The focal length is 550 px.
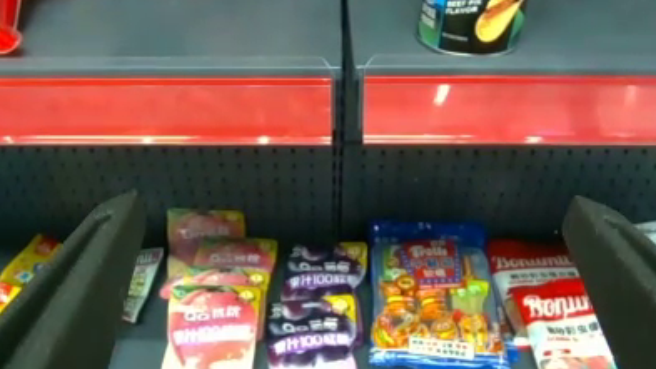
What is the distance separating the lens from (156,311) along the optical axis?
69.2cm

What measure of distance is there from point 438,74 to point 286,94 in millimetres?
89

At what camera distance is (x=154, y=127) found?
333mm

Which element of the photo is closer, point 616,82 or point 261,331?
point 616,82

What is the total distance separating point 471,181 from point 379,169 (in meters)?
0.128

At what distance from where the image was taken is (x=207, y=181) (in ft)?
2.428

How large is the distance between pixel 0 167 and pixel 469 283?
2.091 ft

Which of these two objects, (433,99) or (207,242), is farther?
(207,242)

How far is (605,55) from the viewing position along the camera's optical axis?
337 mm

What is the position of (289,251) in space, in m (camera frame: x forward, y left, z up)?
(0.782, 0.055, -0.099)

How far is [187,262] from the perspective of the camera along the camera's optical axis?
732 mm

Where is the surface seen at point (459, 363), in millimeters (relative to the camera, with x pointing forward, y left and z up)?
(604, -150, -204)

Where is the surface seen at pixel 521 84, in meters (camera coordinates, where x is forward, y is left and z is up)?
(0.324, -0.112, 0.057)

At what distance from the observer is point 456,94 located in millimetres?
327

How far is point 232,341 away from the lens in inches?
24.54

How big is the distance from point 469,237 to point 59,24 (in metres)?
0.558

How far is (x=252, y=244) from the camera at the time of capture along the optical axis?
763 millimetres

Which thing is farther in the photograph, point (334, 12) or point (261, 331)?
point (261, 331)

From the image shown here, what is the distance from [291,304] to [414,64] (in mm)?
430

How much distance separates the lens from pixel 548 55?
0.337m

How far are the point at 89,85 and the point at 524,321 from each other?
545 mm
